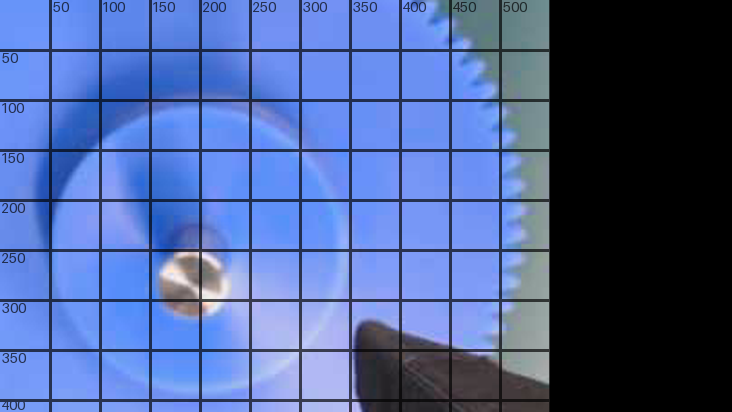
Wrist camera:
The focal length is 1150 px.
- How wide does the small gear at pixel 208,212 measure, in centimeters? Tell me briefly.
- I'd estimate 5.7cm.
